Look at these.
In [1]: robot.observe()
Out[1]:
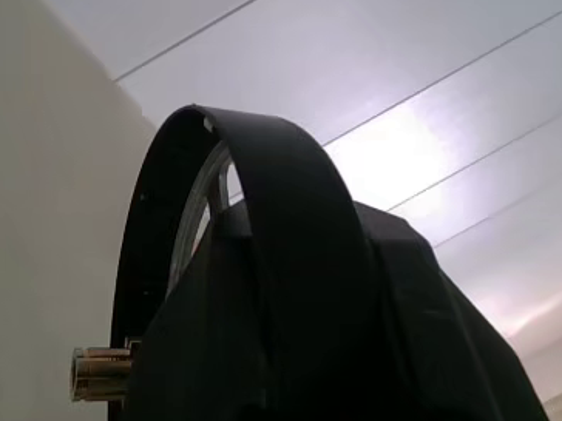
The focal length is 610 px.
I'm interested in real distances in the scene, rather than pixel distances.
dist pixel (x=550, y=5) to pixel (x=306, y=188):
110.9 centimetres
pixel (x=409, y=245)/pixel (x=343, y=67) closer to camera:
pixel (x=409, y=245)
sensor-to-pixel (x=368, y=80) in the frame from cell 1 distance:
102.3 centimetres
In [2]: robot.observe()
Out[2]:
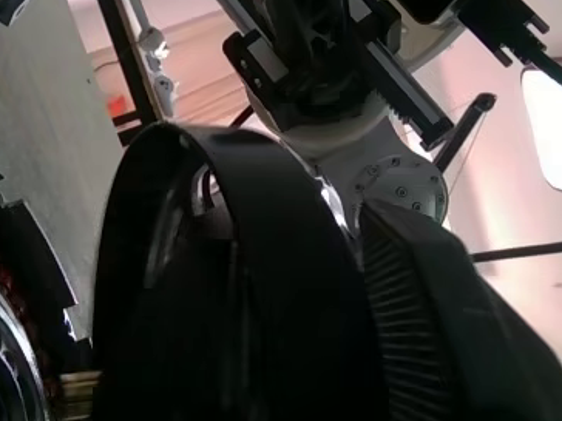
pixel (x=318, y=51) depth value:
20.6 centimetres
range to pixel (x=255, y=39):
21.9 centimetres
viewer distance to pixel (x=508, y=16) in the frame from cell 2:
23.8 centimetres
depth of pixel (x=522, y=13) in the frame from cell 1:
102.0 centimetres
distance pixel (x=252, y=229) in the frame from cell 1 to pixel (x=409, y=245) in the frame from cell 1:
1.9 centimetres
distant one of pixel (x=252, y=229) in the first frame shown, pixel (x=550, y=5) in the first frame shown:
pixel (x=550, y=5) in the first frame shown
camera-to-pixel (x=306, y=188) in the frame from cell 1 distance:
7.5 centimetres
